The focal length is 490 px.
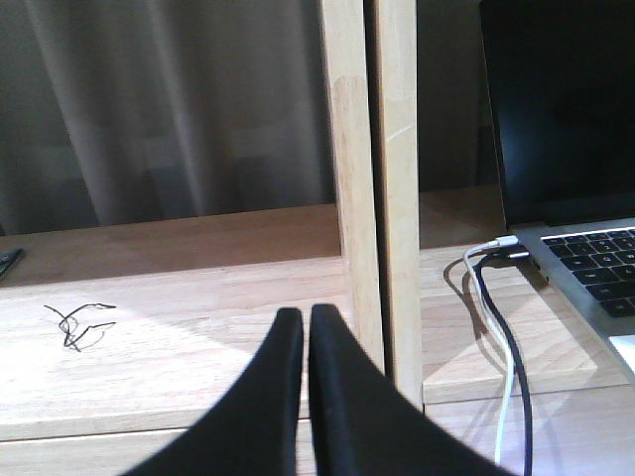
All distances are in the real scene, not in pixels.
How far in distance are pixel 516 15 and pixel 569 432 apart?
354mm

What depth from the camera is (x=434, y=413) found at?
339 mm

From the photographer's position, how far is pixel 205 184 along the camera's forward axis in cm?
67.5

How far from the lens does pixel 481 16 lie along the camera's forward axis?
1.517 feet

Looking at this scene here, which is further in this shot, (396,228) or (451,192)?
(451,192)

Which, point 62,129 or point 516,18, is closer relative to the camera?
point 516,18

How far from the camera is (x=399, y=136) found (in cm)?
25.0

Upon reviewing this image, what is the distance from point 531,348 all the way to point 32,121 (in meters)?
0.621

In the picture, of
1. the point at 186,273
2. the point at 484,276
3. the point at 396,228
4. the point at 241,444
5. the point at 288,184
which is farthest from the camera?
the point at 288,184

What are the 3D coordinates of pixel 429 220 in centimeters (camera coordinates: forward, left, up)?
(58.0, -14.6, -0.2)

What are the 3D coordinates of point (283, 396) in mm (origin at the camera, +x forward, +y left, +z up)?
(79, 3, -28)

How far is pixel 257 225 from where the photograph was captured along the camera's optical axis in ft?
1.904

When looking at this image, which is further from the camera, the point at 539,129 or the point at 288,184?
the point at 288,184

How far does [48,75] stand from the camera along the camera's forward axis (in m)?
0.607

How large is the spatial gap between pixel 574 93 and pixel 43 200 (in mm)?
656

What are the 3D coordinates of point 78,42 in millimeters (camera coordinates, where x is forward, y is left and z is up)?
(588, 267, 209)

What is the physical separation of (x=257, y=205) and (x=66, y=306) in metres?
0.302

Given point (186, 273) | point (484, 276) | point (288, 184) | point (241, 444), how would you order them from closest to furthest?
point (241, 444) < point (484, 276) < point (186, 273) < point (288, 184)

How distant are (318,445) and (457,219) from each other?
0.503 meters

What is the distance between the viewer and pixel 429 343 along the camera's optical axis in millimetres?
375

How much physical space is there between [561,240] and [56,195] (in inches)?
24.28

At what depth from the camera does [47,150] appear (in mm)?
651

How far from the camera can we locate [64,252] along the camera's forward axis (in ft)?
1.827
